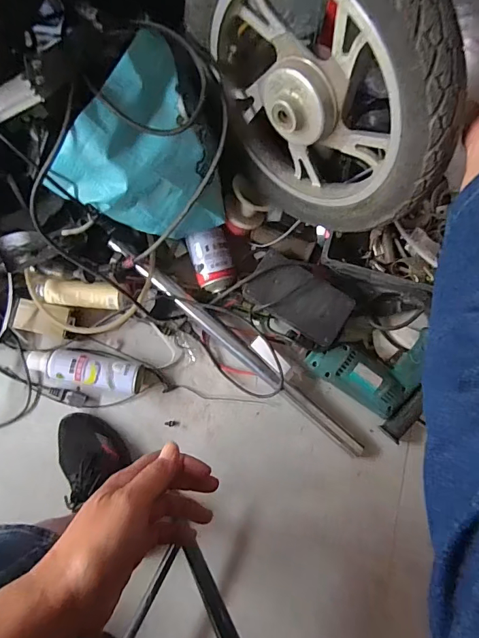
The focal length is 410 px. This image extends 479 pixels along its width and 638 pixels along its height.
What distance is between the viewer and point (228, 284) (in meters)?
0.672

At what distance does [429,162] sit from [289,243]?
0.301 meters

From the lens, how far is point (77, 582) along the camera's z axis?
0.227m

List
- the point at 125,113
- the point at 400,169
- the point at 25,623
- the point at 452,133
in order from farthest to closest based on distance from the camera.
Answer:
the point at 125,113 → the point at 400,169 → the point at 452,133 → the point at 25,623

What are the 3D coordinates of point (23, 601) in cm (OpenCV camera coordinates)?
(-11.5, 15.1, 21.7)

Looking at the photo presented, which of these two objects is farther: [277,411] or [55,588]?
[277,411]

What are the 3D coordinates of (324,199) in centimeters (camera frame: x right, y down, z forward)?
(11.5, -16.1, 55.0)

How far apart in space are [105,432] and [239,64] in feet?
1.948

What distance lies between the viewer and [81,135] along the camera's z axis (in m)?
0.485

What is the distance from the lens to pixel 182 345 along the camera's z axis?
702mm

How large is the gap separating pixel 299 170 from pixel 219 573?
2.148 feet

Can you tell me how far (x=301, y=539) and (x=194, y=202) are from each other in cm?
57.3

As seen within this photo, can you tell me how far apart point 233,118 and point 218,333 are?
0.329 m

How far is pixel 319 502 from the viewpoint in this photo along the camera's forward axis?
2.268 feet

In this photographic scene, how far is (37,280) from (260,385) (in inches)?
16.55

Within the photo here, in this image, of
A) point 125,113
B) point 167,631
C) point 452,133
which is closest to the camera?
point 452,133

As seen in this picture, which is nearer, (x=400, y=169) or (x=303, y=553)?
(x=400, y=169)

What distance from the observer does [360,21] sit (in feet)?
1.150

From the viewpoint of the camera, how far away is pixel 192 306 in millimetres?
685

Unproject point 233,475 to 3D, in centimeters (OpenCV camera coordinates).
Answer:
(-1.0, 27.2, 70.6)

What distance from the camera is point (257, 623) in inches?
26.24

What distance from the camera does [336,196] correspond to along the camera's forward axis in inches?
21.11

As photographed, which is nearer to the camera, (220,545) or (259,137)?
(259,137)
